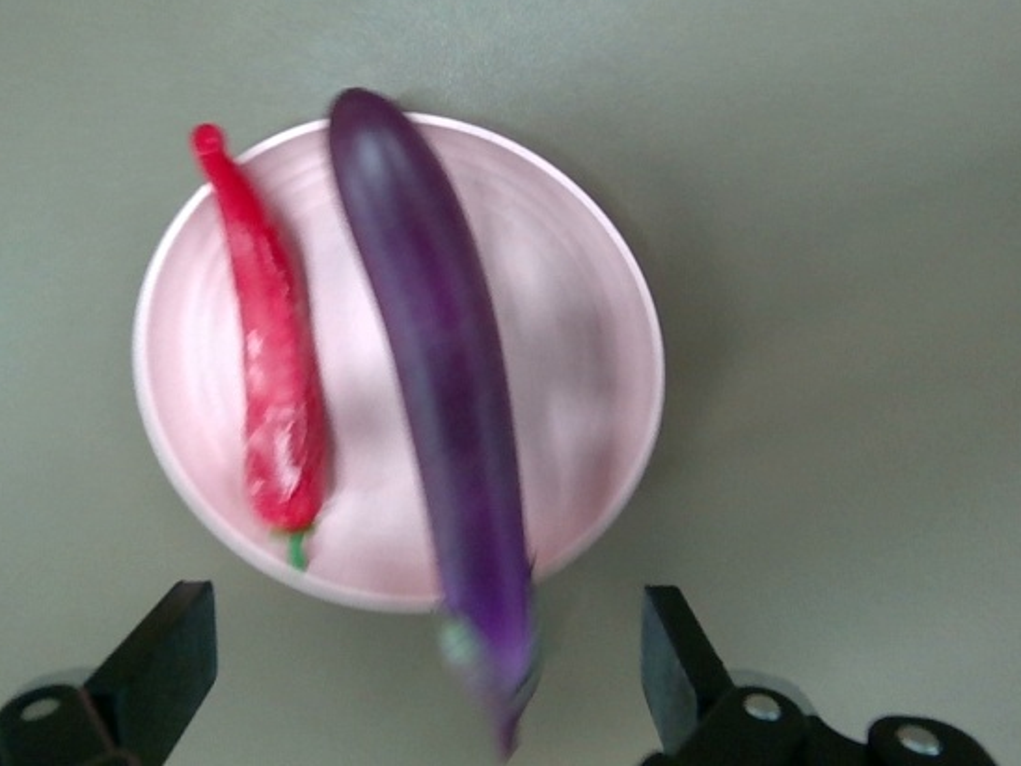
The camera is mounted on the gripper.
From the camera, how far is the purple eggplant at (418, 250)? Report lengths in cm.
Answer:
21.5
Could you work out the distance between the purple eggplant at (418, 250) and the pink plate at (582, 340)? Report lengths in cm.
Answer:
8.9
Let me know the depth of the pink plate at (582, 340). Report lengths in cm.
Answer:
27.6
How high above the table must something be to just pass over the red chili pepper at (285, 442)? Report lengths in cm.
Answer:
5.1
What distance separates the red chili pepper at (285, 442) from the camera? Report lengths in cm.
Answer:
27.5
